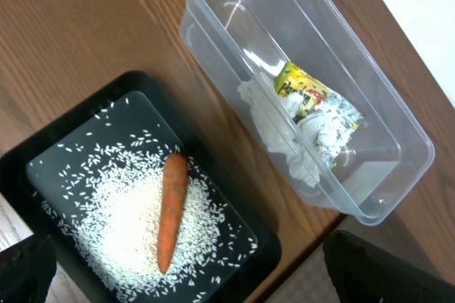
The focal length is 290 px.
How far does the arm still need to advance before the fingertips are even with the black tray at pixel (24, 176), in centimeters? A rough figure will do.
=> 19 centimeters.
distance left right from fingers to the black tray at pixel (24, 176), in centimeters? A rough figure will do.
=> Left 17 centimeters.
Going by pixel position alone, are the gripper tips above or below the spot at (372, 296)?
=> Above.
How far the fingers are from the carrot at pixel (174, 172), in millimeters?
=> 218 millimeters.
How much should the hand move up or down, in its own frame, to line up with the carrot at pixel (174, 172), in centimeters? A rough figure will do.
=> Down 9 centimeters.
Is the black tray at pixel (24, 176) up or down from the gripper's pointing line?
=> Down.
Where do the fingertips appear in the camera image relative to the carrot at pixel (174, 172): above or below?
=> Below.
